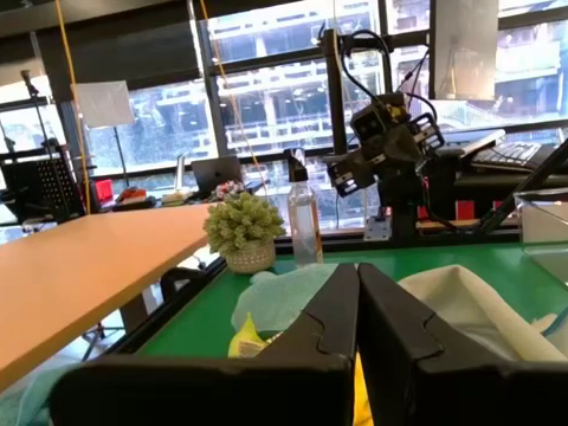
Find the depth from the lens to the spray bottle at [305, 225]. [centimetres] Around 66.1 cm.
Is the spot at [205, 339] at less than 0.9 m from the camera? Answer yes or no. Yes.
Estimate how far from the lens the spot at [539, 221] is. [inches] Around 21.8 in.
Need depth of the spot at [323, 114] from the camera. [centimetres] Around 350.8 cm.
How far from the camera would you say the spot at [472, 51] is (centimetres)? Around 108.3 cm.
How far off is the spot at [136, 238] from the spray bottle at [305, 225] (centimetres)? Around 60.1 cm.
